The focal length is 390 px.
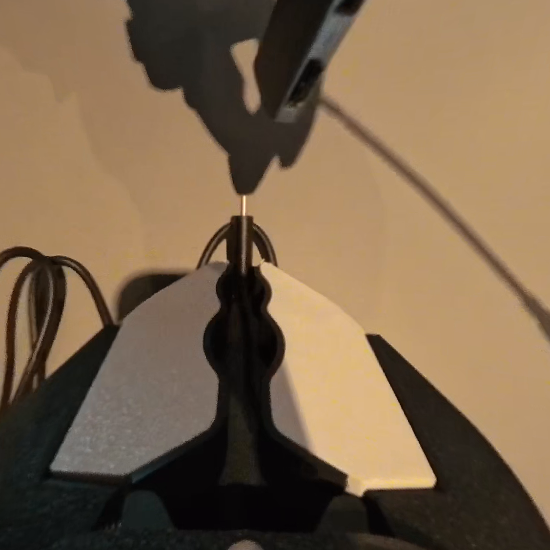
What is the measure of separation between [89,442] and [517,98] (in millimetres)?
224

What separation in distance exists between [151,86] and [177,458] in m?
0.17

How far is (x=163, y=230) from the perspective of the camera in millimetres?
160

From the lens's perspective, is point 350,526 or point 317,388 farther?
point 317,388

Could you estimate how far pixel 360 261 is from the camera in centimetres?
16.6

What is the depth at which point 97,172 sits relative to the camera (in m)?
0.16

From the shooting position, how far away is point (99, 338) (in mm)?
88

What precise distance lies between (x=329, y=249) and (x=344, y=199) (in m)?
0.02

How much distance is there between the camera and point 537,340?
16.6 centimetres

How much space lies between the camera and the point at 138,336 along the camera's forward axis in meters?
0.09

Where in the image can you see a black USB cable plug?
(244, 227)

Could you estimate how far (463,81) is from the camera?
196mm

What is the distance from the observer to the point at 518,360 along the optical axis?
162mm

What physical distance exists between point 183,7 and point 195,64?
0.03 metres

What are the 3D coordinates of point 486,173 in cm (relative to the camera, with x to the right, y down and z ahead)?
(9.2, -4.5, 18.4)

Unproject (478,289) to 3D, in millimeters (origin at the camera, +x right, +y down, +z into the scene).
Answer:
(82, 6, 169)
